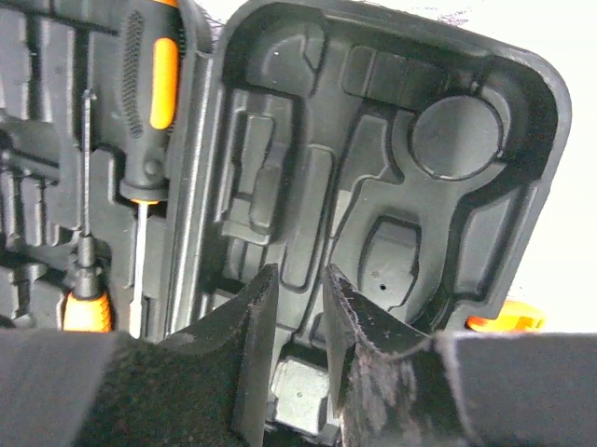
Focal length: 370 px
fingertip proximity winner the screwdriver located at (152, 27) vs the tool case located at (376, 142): The tool case
